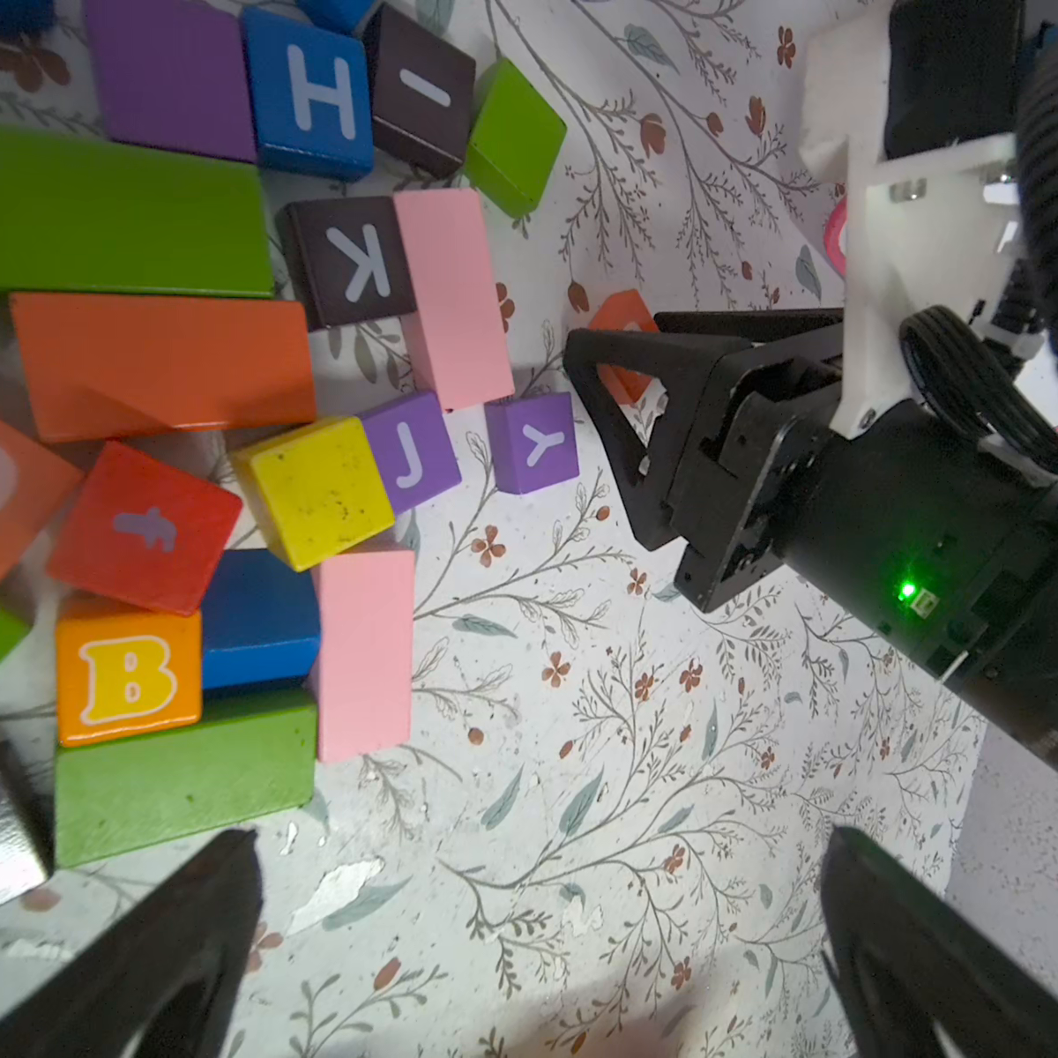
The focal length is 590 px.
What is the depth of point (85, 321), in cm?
13.1
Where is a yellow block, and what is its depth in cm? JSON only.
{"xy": [310, 482], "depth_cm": 14.9}
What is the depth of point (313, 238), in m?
0.157
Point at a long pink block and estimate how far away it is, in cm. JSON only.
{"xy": [458, 343], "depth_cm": 18.6}
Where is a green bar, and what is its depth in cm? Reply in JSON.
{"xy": [146, 791], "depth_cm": 14.9}
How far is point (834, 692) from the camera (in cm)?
41.6
